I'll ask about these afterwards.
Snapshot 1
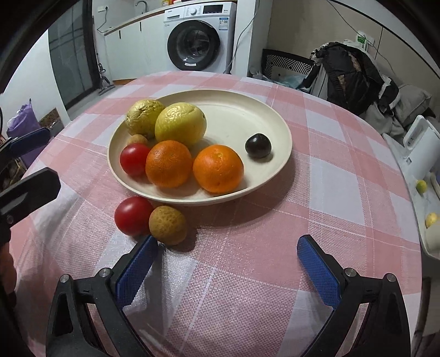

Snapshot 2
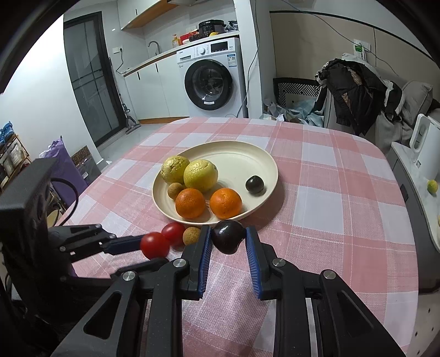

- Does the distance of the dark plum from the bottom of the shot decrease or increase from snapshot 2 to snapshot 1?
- Increase.
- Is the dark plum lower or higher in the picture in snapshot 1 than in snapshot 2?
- Higher.
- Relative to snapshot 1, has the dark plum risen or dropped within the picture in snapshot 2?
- Dropped.
